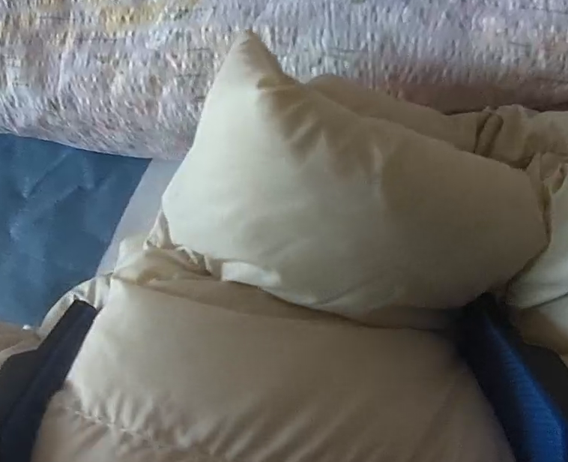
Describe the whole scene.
A puffy, cream-coloured padded item, which looks like a jacket or bedding, lies bunched up in the middle of the view. Behind it is a crinkled, pale patterned fabric, and a blue surface shows at the left. Dark gripper fingers with blue inner faces come in from the lower left and lower right.
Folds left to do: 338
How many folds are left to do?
338 folds
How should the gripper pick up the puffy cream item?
Pinch a raised fold gently and lift slowly so the fabric doesn't snag or tear.
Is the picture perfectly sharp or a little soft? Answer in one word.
Soft
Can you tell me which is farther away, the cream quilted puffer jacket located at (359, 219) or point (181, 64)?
point (181, 64)
